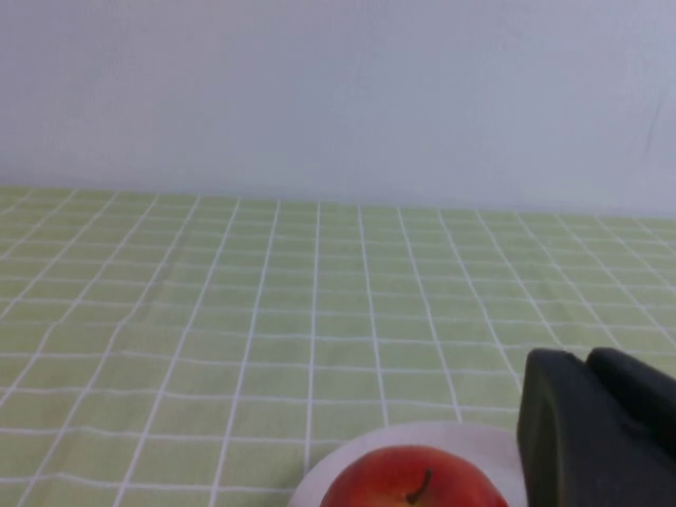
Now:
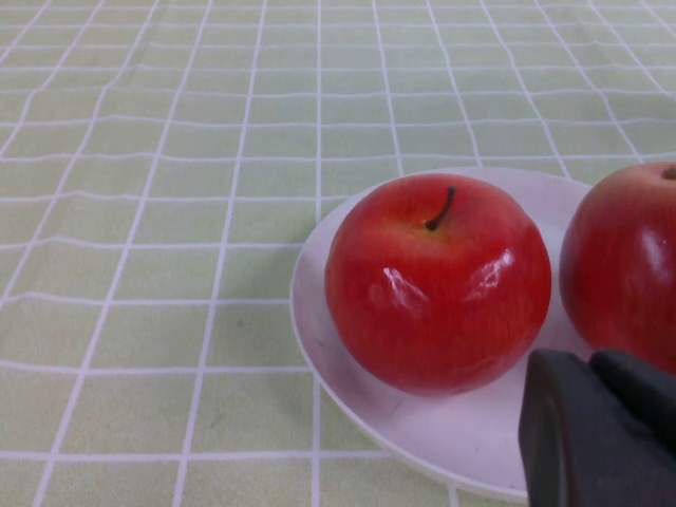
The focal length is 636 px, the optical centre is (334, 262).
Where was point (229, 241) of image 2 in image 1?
[221, 484]
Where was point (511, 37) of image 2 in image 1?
[485, 291]
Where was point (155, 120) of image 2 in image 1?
[162, 356]
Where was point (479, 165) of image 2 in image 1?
[458, 417]
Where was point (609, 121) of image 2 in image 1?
hidden
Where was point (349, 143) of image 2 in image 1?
[338, 386]
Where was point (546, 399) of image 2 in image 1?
on the gripper
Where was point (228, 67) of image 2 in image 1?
[233, 306]
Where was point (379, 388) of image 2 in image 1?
out of view
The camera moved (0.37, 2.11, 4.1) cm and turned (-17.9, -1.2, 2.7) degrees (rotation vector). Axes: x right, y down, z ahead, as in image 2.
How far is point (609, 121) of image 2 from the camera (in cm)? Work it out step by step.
Same point in image 1: hidden, so can't triangulate
Estimated depth ≈ 41.5 cm
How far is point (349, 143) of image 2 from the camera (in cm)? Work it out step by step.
Same point in image 1: (338, 386)
Lens distortion: small
Without the rotation = (338, 386) rotated by (17.9, 1.2, -2.7) degrees = (352, 185)
Shift in y = 185 − 143 = 42 px
Pixels from centre = 185 − 262 = -77 px
Depth = (focal length × move down − pixels from centre × move ahead) / shift = (636 × 2.11 − (-77) × 4.1) / 42 = (1341.96 − (-315.7)) / 42 = 1657.66 / 42 = 39.5 cm
